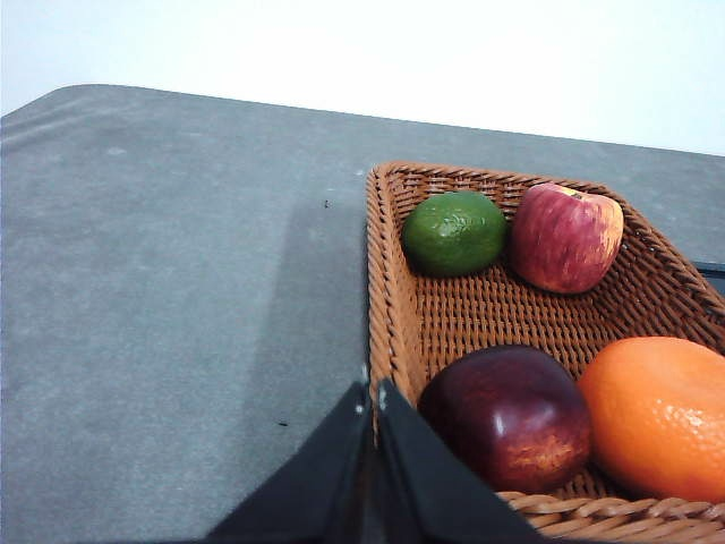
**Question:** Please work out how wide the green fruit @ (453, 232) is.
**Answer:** It's about 2.9 inches across.

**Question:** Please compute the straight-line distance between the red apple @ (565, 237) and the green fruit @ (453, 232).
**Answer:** 2.8 inches or so.

